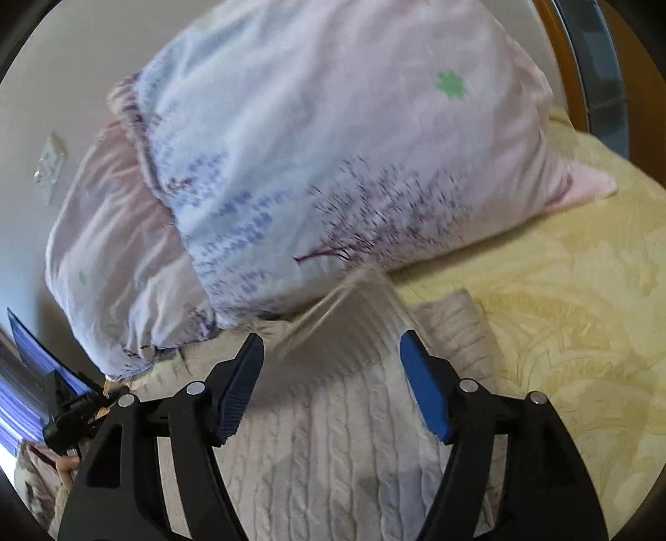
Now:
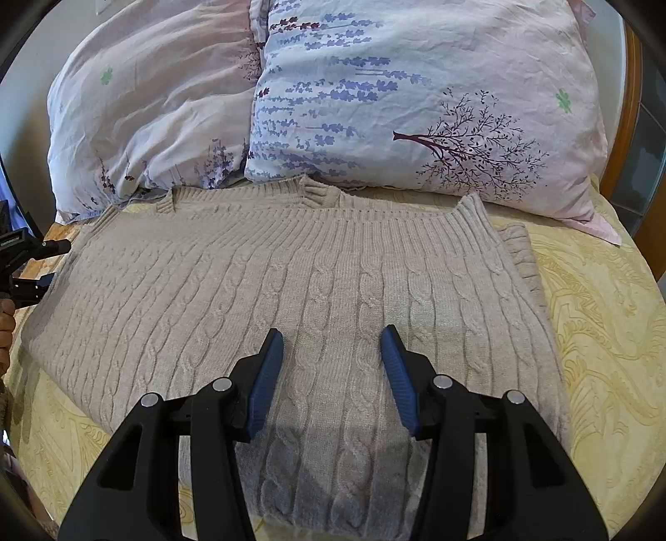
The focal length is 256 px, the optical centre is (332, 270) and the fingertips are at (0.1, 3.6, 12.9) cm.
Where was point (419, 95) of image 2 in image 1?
[291, 211]
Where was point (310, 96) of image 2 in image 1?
[220, 255]
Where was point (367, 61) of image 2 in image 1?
[235, 204]
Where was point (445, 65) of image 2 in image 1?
[295, 161]
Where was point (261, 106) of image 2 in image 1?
[196, 272]
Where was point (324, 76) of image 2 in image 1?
[216, 233]
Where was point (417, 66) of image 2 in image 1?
[273, 181]
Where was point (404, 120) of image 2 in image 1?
[295, 242]
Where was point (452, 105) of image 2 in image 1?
[326, 201]
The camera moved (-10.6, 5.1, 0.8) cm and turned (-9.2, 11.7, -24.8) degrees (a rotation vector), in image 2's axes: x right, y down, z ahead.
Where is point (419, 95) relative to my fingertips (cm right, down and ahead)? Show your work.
Same point in image 1: (291, 211)
Lens distortion: too large to triangulate
Depth by eye ~ 15.7 cm
Right of the camera ~ 6.8 cm
Down from the camera ~ -13.7 cm
From the fingertips = (right, down, depth) - fingertips = (6.8, -13.7, 15.7) - (0.1, 3.6, 12.9) = (6.7, -17.3, 2.8) cm
Between the fingers? no
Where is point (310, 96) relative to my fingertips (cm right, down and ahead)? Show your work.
Same point in image 1: (220, 255)
Lens distortion: large, but it has little effect on this depth
Without the rotation = (220, 255) rotated by (9.2, -11.7, 24.8) degrees = (176, 144)
Parallax in x = 176 - 310 = -134 px
Pixels from centre = 176 - 332 = -156 px
Depth = (focal length * move right - pixels from centre * move ahead) / parallax = (256 * (-10.6) - (-156) * 0.8) / (-134) = (-2713.6 - (-124.8)) / (-134) = -2588.8 / (-134) = 19.3 cm
Right of the camera ~ -2.0 cm
Down from the camera ~ -15.8 cm
From the fingertips = (right, down, depth) - fingertips = (-2.0, -15.8, 19.3) - (0.1, 3.6, 12.9) = (-2.1, -19.4, 6.4) cm
Between the fingers? no
